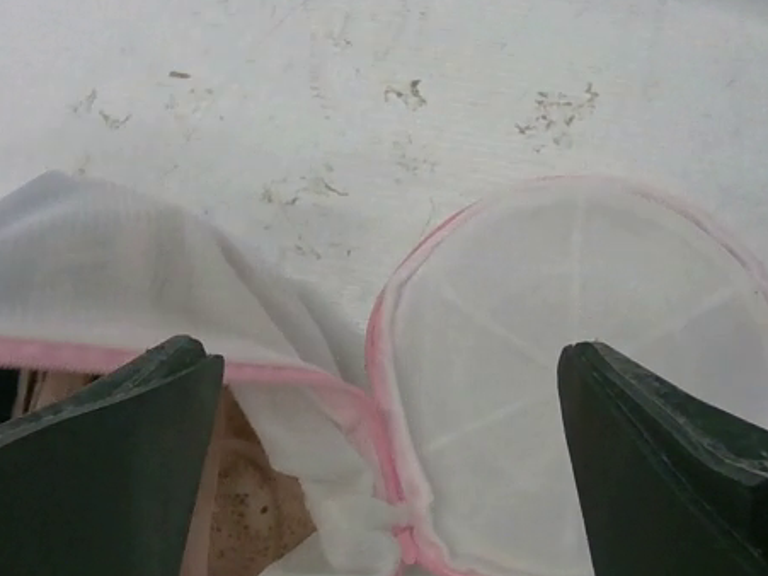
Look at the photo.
When the lid at pixel [578, 259] is moved to the laundry bag at pixel [412, 464], does it go right or left in the photo?
left
In the image, to move the lid at pixel [578, 259] to the laundry bag at pixel [412, 464], is the direction down or up?
down
Is 3 cm forward too far, in the sense that the gripper's fingertips would go past the laundry bag at pixel [412, 464]? Write 1 for yes and 0 for no.
0
